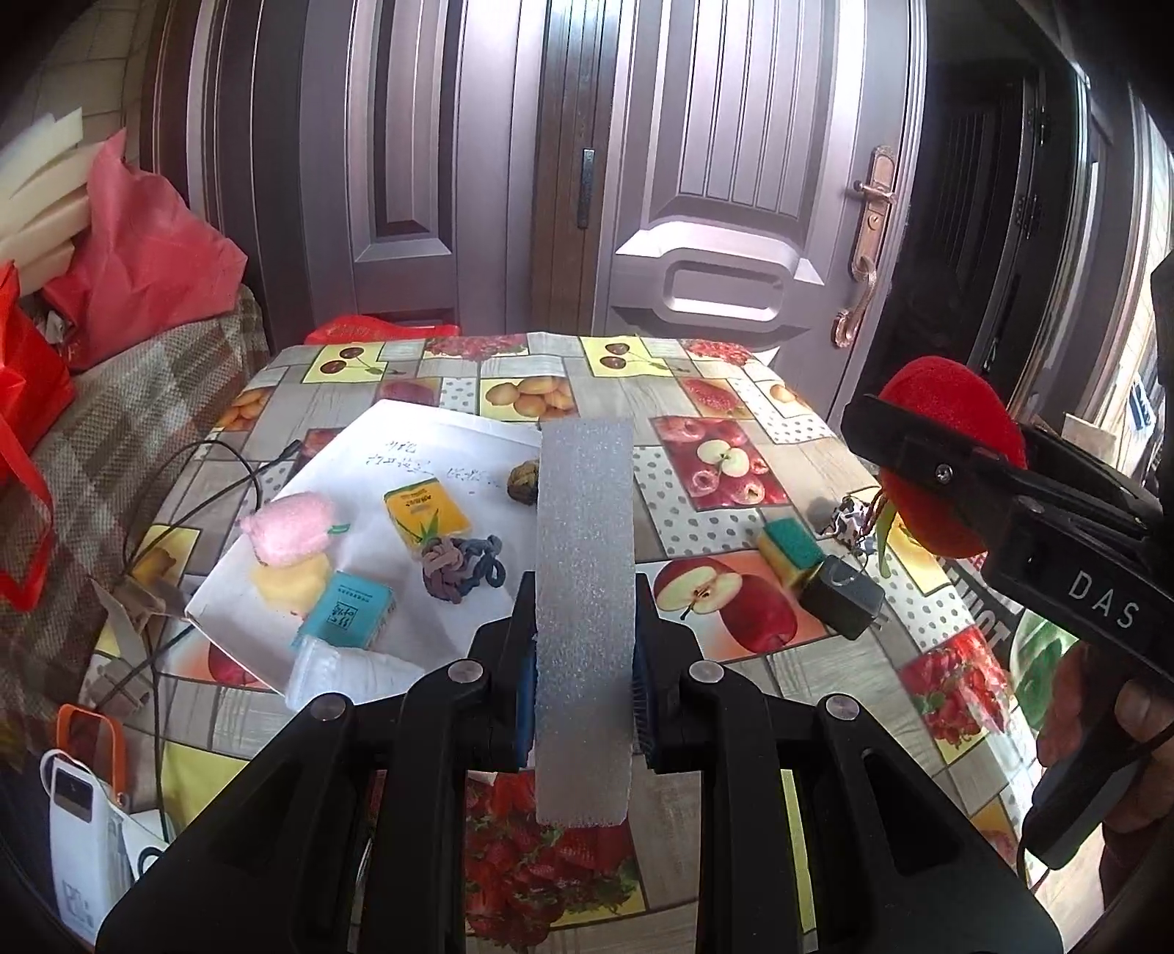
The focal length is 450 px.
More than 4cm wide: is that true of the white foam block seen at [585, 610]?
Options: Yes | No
No

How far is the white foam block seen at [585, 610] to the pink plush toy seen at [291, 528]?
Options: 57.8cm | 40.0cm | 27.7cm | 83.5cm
27.7cm

